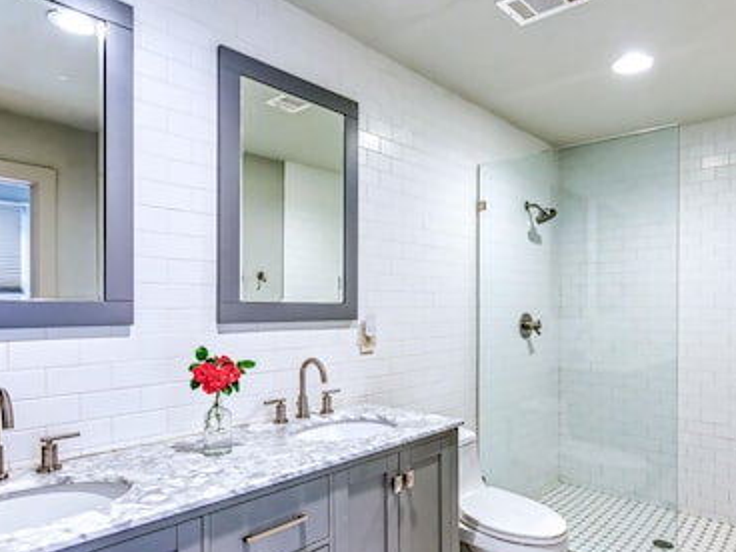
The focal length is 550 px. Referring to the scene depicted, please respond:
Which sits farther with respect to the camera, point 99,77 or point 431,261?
point 431,261

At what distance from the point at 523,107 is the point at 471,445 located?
6.19 feet

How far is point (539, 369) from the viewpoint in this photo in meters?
3.21

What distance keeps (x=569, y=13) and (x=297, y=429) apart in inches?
73.3

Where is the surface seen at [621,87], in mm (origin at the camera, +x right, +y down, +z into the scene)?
(1297, -953, 2719)

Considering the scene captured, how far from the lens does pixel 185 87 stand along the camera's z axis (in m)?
1.87

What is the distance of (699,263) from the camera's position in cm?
311

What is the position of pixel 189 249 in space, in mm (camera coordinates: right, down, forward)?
(-557, -77, 1835)

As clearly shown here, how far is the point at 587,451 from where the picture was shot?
3.07 metres

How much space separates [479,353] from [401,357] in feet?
2.13

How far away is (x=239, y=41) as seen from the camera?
203 cm

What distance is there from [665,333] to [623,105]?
50.2 inches

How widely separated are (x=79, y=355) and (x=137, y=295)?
23 centimetres

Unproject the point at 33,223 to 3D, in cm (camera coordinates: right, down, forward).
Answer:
(-86, -13, 156)

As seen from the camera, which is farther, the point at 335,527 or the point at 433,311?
the point at 433,311

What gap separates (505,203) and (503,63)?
2.71 ft

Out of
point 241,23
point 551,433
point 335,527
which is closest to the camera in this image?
point 335,527

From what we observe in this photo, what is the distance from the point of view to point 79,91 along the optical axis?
1661 millimetres

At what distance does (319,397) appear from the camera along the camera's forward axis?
7.08 feet

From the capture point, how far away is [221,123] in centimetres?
194

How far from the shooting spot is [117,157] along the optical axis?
168 centimetres

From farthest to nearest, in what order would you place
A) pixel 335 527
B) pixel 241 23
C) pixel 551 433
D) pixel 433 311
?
pixel 551 433 → pixel 433 311 → pixel 241 23 → pixel 335 527
